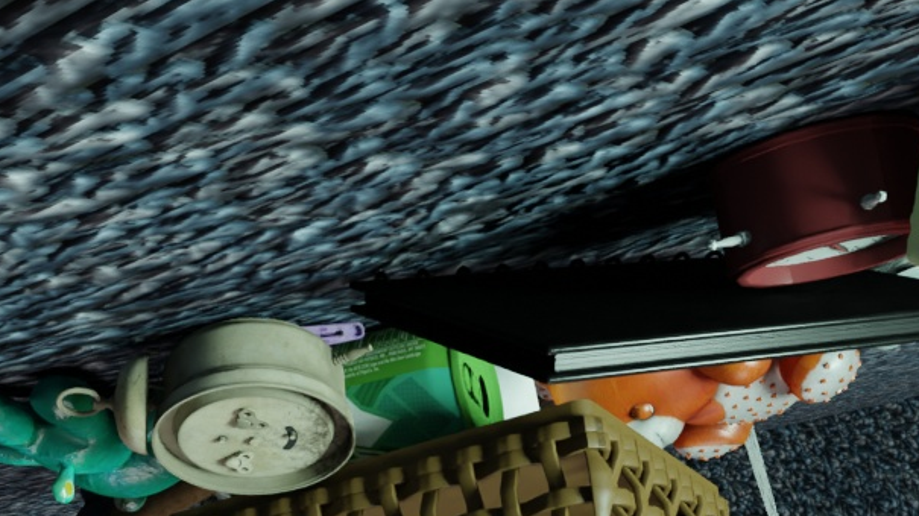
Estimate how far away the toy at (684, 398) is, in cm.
84.8
